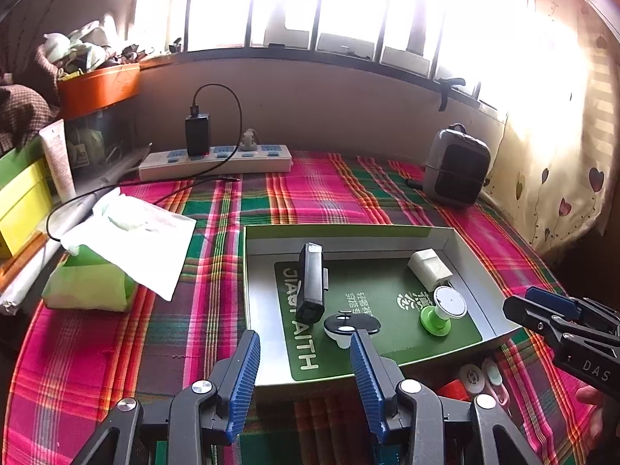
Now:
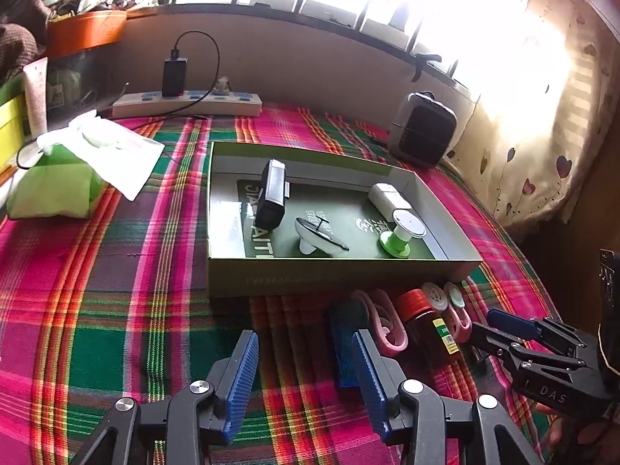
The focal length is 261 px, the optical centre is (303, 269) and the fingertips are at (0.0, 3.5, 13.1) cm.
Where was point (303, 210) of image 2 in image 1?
[343, 293]
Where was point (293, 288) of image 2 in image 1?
[335, 393]
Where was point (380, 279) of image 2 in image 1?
[419, 369]
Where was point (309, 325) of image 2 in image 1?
[350, 424]
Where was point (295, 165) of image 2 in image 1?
[332, 241]
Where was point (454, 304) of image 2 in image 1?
[491, 383]
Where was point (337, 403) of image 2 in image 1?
out of view
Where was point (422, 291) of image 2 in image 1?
[460, 381]
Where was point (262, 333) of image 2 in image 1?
[306, 435]
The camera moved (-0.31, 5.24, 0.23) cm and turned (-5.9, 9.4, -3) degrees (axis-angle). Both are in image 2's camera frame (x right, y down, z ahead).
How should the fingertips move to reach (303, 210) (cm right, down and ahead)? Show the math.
Same point in image 1: (343, 293)
Lens distortion: small
With the camera's turn undone = (343, 293) rotated by (5.9, -9.4, 3) degrees = (299, 267)
Disparity in y = 267 - 210 = 57 px
Pixels from centre = 267 - 269 = -2 px
Depth = (focal length * move down - pixels from centre * move ahead) / disparity = (261 * 5.24 - (-2) * 0.23) / 57 = (1367.64 - (-0.46)) / 57 = 1368.1 / 57 = 24.0 cm
Right of the camera ≈ 0.0 cm
Down from the camera ≈ -5.6 cm
From the fingertips = (right, down, depth) - fingertips = (0.0, -5.6, 24.0) - (0.0, 3.5, 13.1) = (0.0, -9.1, 10.9) cm
Is that point where the fingertips would close? no
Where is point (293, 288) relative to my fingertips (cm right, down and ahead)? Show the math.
Same point in image 1: (335, 393)
Lens distortion: too large to triangulate
Depth by eye ≈ 16.4 cm
Right of the camera = (x - centre x) * depth / focal length = (293 - 303) * 16.4 / 261 = -0.6 cm
Down from the camera = (y - centre y) * depth / focal length = (288 - 269) * 16.4 / 261 = 1.2 cm
From the fingertips = (right, down, depth) - fingertips = (-0.6, 1.2, 16.4) - (0.0, 3.5, 13.1) = (-0.6, -2.3, 3.3) cm
Is that point where the fingertips would close? no
